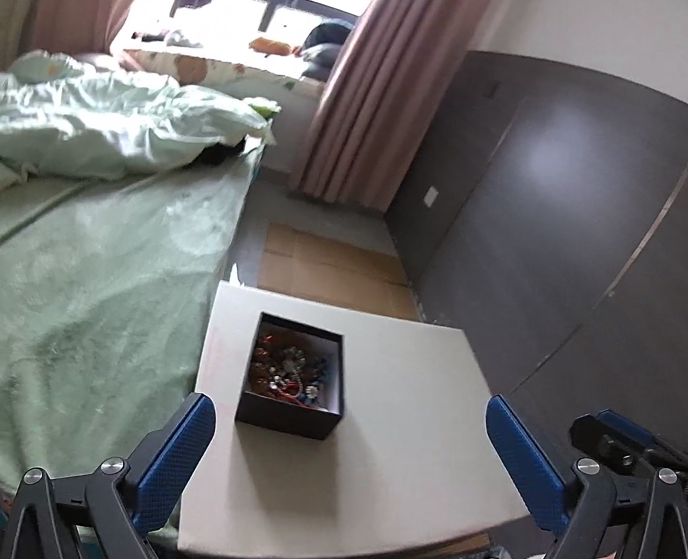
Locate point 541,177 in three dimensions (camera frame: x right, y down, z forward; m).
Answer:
(0.616, -0.329, 0.871)

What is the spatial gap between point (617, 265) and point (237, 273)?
1178 mm

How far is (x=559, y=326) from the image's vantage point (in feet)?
2.347

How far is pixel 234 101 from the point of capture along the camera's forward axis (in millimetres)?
864

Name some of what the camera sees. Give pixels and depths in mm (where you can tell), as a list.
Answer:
- dark wall (587, 247): 674 mm
- small black open box (292, 382): 344 mm
- green sheet (49, 302)
- white table (398, 462): 337 mm

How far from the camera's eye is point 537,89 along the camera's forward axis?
0.910m

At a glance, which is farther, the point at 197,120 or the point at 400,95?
the point at 400,95

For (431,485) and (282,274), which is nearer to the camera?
(431,485)

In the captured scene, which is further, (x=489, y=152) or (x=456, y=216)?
(x=456, y=216)

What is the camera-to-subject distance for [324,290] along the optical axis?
4.126 ft

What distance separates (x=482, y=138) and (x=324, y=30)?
3.750 ft

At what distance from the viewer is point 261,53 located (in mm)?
1813

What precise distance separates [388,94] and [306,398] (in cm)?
156.0

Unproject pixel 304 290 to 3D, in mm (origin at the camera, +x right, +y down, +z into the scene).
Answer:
(-145, 39, 1222)

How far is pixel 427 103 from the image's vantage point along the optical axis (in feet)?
5.072

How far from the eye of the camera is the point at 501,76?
111.7 centimetres

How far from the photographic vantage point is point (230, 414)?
12.23 inches

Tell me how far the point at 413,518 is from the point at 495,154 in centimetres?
121.7
